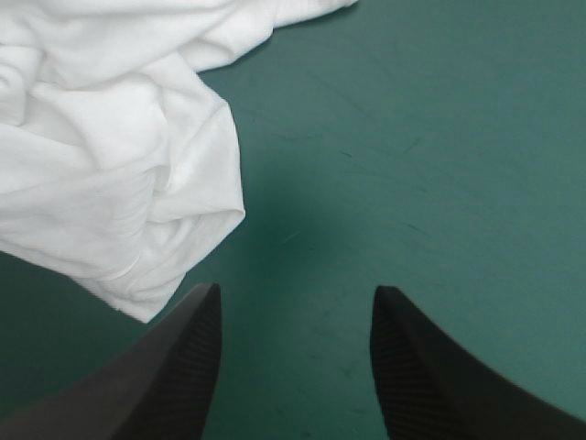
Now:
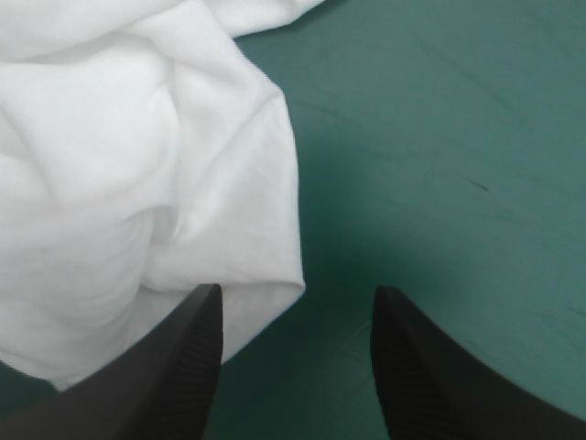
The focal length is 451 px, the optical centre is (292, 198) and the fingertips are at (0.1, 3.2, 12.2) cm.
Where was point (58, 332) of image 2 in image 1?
[99, 243]
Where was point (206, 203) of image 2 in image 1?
[185, 170]
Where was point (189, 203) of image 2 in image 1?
[175, 169]
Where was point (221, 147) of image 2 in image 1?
[192, 135]
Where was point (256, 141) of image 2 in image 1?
[213, 132]
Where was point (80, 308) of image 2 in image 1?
[114, 225]
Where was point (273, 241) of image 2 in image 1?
[226, 189]
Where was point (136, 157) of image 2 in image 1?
[142, 143]
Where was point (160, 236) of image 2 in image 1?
[158, 190]
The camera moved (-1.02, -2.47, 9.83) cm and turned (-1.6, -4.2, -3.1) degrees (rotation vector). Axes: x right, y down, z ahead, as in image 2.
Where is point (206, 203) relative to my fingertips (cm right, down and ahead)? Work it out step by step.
Match in image 1: (185, 170)
Lens distortion: small
With the camera's turn undone = (185, 170) rotated by (1.6, 4.2, 3.1) degrees = (221, 153)
Shift in y = 153 - 203 = -50 px
Pixels from centre = 153 - 198 = -45 px
Depth = (focal length * move down - pixels from centre * move ahead) / shift = (451 * (-2.47) - (-45) * 9.83) / (-50) = (-1113.97 - (-442.35)) / (-50) = -671.62 / (-50) = 13.4 cm
Right of the camera = (x - centre x) * depth / focal length = (206 - 292) * 13.4 / 451 = -2.6 cm
Down from the camera = (y - centre y) * depth / focal length = (203 - 198) * 13.4 / 451 = 0.1 cm
Offset = (right, down, depth) - fingertips = (-2.6, 0.1, 13.4) - (0.1, 3.2, 12.2) = (-2.7, -3.1, 1.2) cm
Between the fingers? no
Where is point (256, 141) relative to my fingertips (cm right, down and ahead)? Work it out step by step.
Match in image 1: (213, 132)
Lens distortion: small
With the camera's turn undone = (213, 132) rotated by (1.6, 4.2, 3.1) degrees = (250, 117)
Shift in y = 117 - 141 = -24 px
Pixels from centre = 117 - 198 = -81 px
Depth = (focal length * move down - pixels from centre * move ahead) / shift = (451 * (-2.47) - (-81) * 9.83) / (-24) = (-1113.97 - (-796.23)) / (-24) = -317.74 / (-24) = 13.2 cm
Right of the camera = (x - centre x) * depth / focal length = (256 - 292) * 13.2 / 451 = -1.1 cm
Down from the camera = (y - centre y) * depth / focal length = (141 - 198) * 13.2 / 451 = -1.7 cm
Offset = (right, down, depth) - fingertips = (-1.1, -1.7, 13.2) - (0.1, 3.2, 12.2) = (-1.2, -4.9, 1.0) cm
Between the fingers? no
